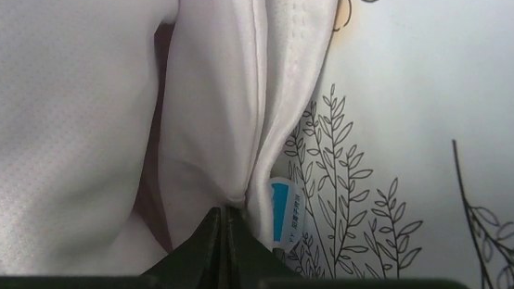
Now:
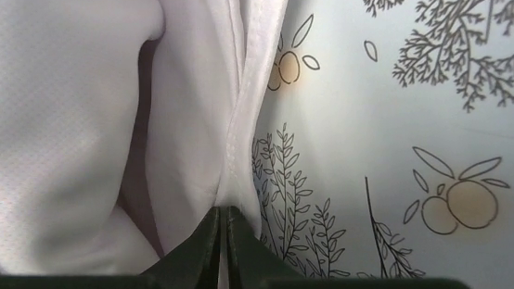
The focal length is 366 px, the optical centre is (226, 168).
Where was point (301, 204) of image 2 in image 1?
[357, 190]
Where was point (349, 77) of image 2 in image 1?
out of view
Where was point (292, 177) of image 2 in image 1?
[344, 155]
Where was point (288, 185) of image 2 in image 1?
[338, 167]
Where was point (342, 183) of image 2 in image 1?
[416, 155]
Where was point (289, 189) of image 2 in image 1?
[340, 171]
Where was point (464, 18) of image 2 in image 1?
out of view
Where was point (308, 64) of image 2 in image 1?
out of view
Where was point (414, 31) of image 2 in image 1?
out of view
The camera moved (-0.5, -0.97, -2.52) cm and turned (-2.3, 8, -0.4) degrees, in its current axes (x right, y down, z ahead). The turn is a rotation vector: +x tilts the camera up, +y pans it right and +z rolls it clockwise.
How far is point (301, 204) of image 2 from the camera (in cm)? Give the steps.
Same point in image 1: (357, 190)
Lens distortion: small
Corrected for the turn = (357, 190) rotated by (2.3, -8, 0.4) degrees = (301, 175)
Disparity in y = 175 - 204 = -29 px
Pixels from centre = 175 - 168 = 7 px
Depth = (focal length * move down - pixels from centre * move ahead) / disparity = (366 * (-0.97) - 7 * (-2.52)) / (-29) = (-355.02 - (-17.64)) / (-29) = -337.38 / (-29) = 11.6 cm
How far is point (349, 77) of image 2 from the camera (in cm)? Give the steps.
Same point in image 1: out of view, so can't triangulate
Estimated depth ~ 9.3 cm
